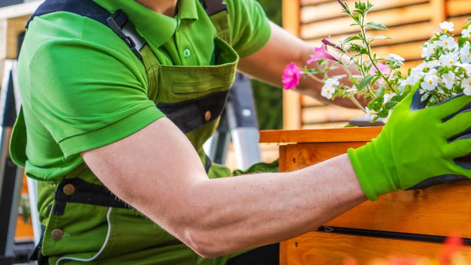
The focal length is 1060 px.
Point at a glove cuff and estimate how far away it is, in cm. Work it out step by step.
Location: (373, 171)
Edge pixels: (358, 148), (387, 192)
Span in pixels = √((387 - 358)² + (192 - 148)²) = 53 px
Actual span ≈ 6.1 cm
Depth = focal length × actual span / span in pixels = 1060 × 6.1 / 53 = 122.0 cm
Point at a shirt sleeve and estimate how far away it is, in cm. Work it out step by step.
Location: (85, 86)
Edge pixels: (33, 22), (129, 134)
Span in pixels = √((129 - 33)² + (134 - 22)²) = 148 px
Actual span ≈ 19.1 cm
Depth = focal length × actual span / span in pixels = 1060 × 19.1 / 148 = 136.8 cm
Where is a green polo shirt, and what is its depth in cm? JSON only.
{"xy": [106, 69], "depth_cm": 137.5}
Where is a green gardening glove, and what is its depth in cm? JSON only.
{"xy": [434, 143], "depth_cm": 118.8}
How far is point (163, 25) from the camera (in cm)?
152.7
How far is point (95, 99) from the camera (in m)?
1.34
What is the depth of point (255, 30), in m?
1.77
